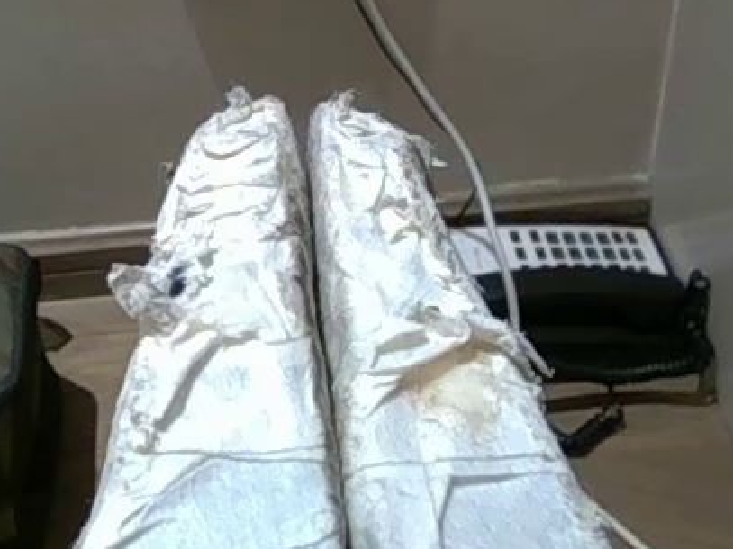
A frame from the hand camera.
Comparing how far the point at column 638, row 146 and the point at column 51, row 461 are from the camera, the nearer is the point at column 51, row 461.
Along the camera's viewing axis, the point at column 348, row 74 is 97.2 cm out.
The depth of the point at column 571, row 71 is 100.6 cm.
